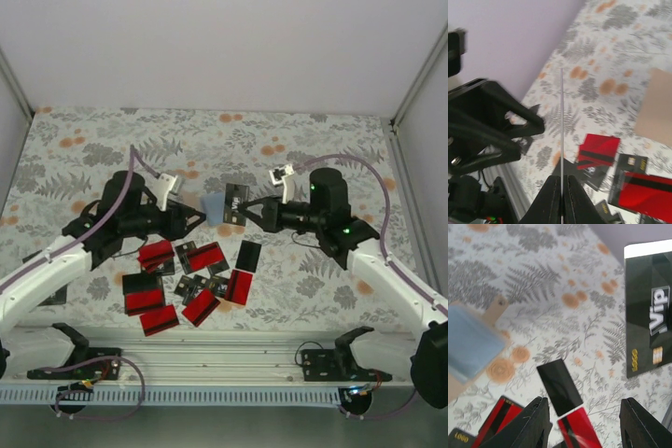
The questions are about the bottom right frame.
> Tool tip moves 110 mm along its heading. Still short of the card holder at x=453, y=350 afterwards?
yes
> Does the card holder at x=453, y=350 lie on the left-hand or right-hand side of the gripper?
left
